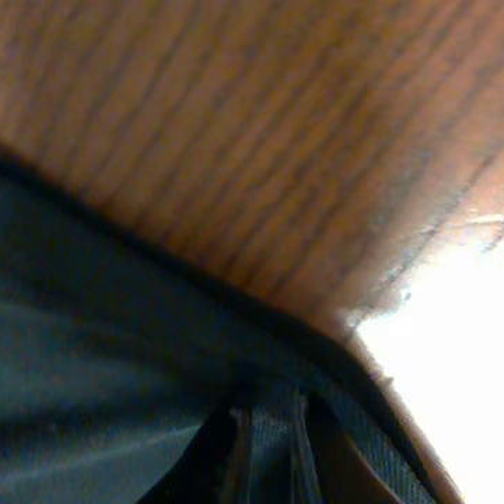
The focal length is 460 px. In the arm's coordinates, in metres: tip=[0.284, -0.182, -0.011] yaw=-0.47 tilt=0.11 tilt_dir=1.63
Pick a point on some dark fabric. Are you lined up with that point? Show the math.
Dark fabric: at (42, 354)
Where the gripper would land: (272, 416)
Error right in the image ~ -0.049 m
Error up in the image ~ 0.011 m
Image right, in the arm's axes = (cos(yaw), sin(yaw)) = (cos(-0.47), sin(-0.47)) = (0.892, -0.453)
Image up, in the arm's axes = (-sin(yaw), cos(yaw)) = (0.453, 0.892)
Move = error right * image right + error up * image up = -0.049 * (0.892, -0.453) + 0.011 * (0.453, 0.892) = (-0.039, 0.032) m
New position = tip + move = (0.284, -0.182) + (-0.039, 0.032) = (0.245, -0.150) m
Length of the move = sqrt((-0.039)**2 + 0.032**2) = 0.050 m
Lined up (within 0.02 m)? 0.050 >= 0.02, so no
